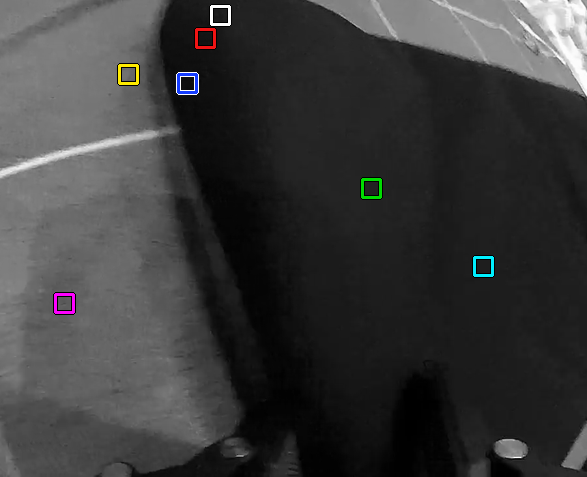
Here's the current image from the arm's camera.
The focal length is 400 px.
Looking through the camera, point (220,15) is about 14.3 centimeters away.
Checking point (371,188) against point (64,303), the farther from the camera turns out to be point (371,188).
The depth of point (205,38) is 13.8 centimeters.
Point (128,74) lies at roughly 13.7 centimeters from the camera.
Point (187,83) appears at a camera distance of 13.7 centimeters.
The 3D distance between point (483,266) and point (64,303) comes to 16.1 centimeters.
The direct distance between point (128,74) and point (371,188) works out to 10.5 centimeters.
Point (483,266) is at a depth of 16.1 centimeters.
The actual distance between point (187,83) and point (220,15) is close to 3.4 centimeters.
